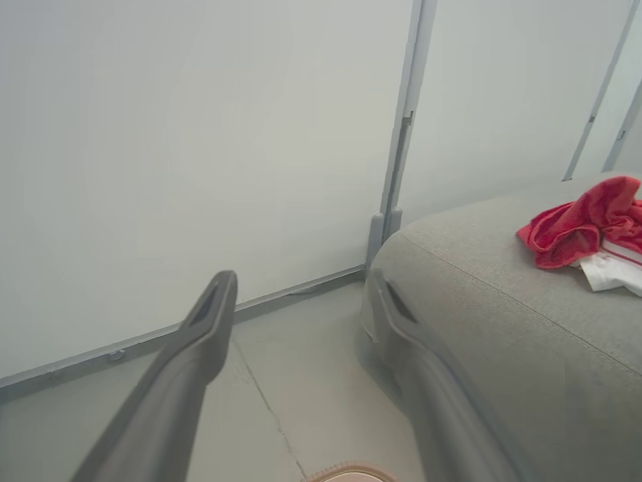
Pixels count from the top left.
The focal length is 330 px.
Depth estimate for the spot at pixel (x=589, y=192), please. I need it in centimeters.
I'd estimate 42.5 cm.
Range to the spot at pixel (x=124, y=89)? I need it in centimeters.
It's roughly 49.6 cm from the lens.
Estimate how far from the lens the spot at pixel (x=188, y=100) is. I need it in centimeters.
Approximately 55.5 cm.
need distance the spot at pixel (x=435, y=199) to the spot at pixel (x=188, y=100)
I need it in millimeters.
Just about 815 mm.
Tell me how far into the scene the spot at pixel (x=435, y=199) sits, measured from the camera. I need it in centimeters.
The spot at pixel (x=435, y=199) sits about 109.2 cm away.
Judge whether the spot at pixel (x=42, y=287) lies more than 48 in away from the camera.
no
